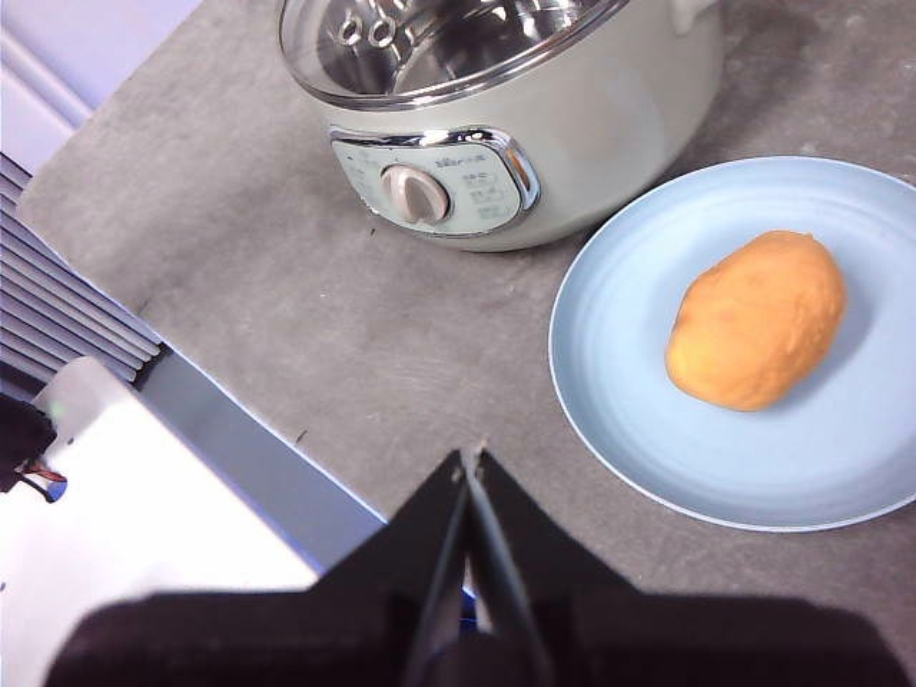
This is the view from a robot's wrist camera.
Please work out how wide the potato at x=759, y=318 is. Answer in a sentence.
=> The physical width of the potato at x=759, y=318 comes out to 61 millimeters.
